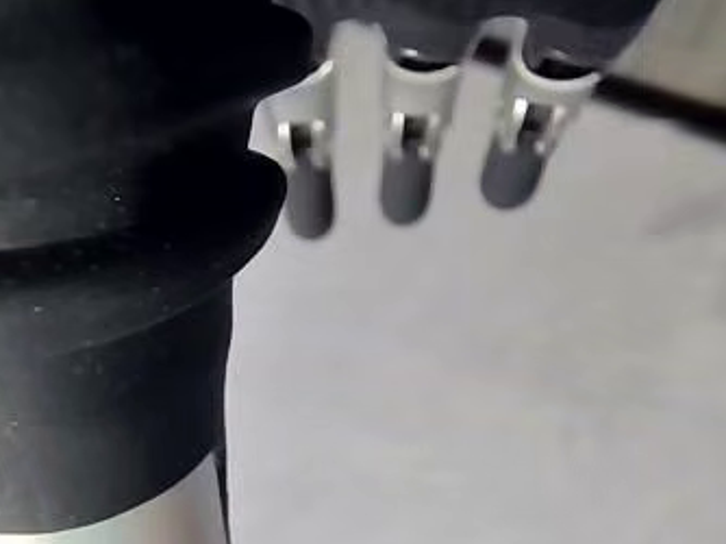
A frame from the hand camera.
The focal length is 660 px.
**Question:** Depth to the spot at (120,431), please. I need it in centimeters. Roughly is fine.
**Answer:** ~6 centimeters.

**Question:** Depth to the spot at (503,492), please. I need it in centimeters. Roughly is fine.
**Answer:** ~43 centimeters.

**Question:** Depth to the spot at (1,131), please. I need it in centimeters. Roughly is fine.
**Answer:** ~5 centimeters.

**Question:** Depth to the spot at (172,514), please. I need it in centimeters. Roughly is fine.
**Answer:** ~7 centimeters.

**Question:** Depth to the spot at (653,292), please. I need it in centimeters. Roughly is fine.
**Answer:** ~51 centimeters.

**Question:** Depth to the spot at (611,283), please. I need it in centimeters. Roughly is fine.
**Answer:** ~53 centimeters.

